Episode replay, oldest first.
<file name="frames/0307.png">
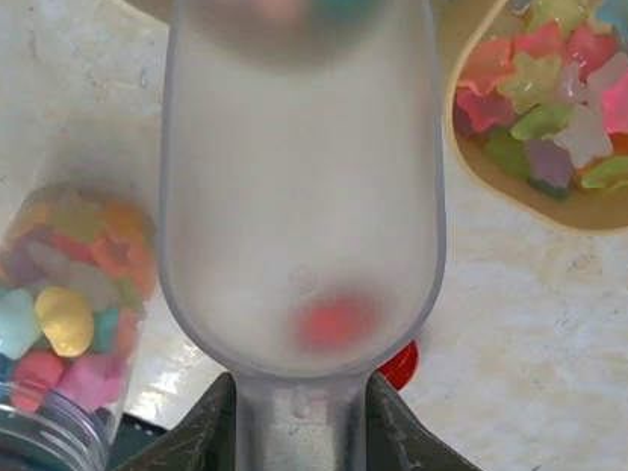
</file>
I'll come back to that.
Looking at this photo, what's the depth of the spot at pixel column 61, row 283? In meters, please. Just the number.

0.225

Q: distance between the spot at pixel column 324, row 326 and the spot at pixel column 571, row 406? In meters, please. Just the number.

0.284

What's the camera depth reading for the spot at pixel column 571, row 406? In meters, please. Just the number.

0.353

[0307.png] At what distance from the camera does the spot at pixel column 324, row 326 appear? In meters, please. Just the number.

0.119

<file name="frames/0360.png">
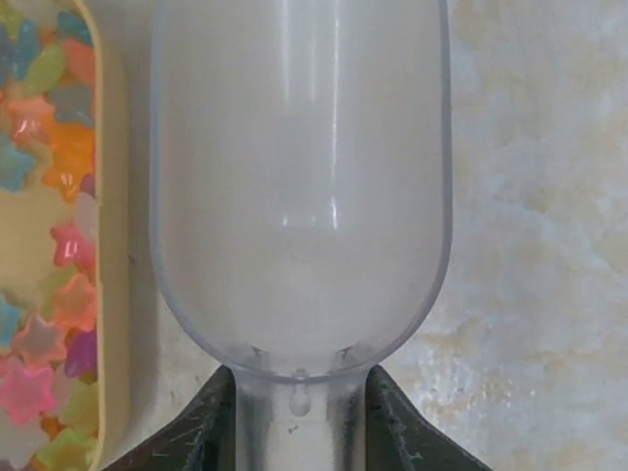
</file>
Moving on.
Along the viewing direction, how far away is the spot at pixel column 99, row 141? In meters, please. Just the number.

0.212

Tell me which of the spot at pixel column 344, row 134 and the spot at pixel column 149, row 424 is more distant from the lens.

spot at pixel column 149, row 424

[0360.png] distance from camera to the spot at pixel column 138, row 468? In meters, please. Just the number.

0.086

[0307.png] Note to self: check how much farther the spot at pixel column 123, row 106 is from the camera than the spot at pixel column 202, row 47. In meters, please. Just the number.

0.129

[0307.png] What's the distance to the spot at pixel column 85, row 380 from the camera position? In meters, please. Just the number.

0.218

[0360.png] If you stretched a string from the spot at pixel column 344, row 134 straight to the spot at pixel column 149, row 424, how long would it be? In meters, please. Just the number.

0.165

